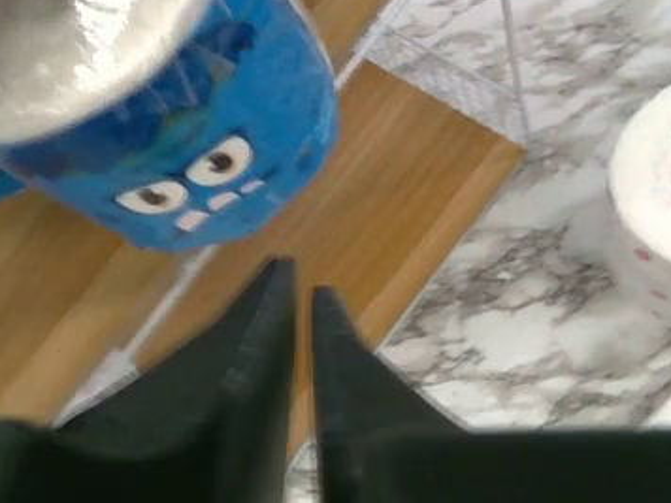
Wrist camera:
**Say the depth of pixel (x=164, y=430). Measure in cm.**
7.7 cm

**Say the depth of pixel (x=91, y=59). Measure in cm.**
17.9 cm

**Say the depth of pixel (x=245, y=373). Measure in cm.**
9.6 cm

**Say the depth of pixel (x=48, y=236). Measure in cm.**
30.6 cm

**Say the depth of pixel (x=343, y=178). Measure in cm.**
54.6 cm

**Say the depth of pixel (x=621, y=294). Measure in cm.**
47.8 cm

